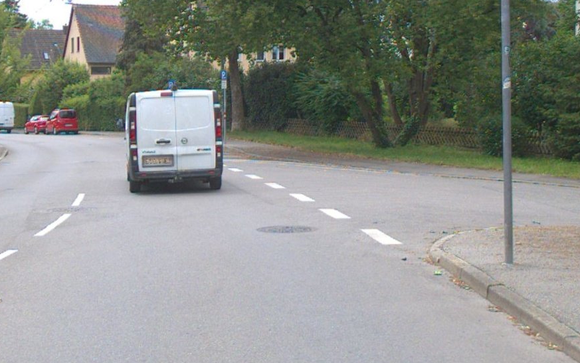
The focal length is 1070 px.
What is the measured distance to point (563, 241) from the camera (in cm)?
1235

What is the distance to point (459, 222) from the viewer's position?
15.9m

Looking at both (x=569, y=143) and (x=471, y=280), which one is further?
(x=569, y=143)

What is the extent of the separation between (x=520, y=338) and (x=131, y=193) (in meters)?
14.1

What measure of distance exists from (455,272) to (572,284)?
171cm

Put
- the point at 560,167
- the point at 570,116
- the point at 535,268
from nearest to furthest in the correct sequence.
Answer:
the point at 535,268 < the point at 560,167 < the point at 570,116

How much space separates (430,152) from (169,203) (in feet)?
64.5

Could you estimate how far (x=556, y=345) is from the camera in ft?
24.6

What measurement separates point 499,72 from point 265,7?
975cm

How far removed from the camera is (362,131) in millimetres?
47262

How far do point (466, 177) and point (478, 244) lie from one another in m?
17.1

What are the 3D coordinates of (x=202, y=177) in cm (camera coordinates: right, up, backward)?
(-164, 8, -2012)

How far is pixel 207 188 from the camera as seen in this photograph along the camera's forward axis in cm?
2162

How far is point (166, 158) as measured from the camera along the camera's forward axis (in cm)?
2000

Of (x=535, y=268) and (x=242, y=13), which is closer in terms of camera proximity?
(x=535, y=268)

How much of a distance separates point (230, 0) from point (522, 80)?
11.3 meters

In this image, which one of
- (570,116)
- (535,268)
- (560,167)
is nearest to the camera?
(535,268)

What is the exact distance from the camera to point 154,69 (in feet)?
216

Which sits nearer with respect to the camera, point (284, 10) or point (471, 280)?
point (471, 280)

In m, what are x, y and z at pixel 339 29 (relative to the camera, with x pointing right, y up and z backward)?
(1.71, 5.03, -37.23)

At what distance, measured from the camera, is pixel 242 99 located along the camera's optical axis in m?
53.1

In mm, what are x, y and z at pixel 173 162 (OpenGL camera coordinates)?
(-2188, 343, -20111)

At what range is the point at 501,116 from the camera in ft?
122
